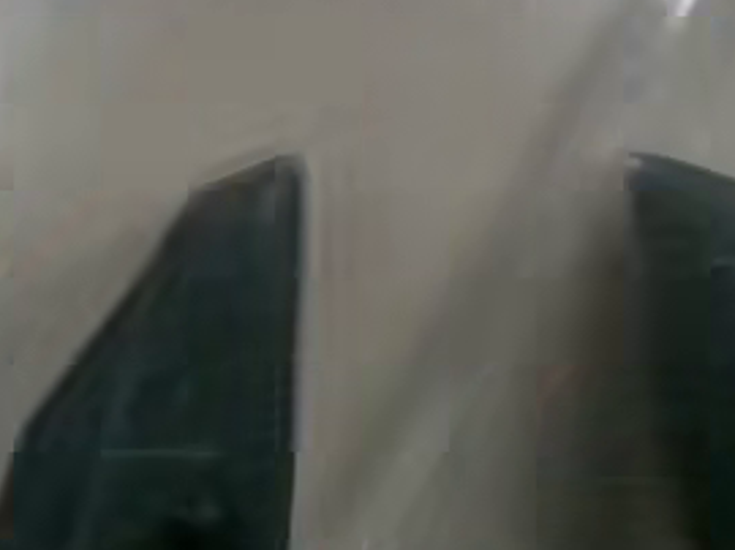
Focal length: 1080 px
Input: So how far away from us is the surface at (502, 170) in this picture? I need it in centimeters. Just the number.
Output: 10.6
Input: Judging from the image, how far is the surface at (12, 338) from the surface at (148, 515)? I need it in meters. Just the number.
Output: 0.046
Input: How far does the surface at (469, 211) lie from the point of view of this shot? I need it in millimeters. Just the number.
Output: 105
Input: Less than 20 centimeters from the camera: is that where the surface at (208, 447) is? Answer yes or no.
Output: yes
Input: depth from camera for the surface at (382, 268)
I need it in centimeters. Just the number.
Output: 10.3
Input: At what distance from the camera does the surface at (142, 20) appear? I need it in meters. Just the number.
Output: 0.114
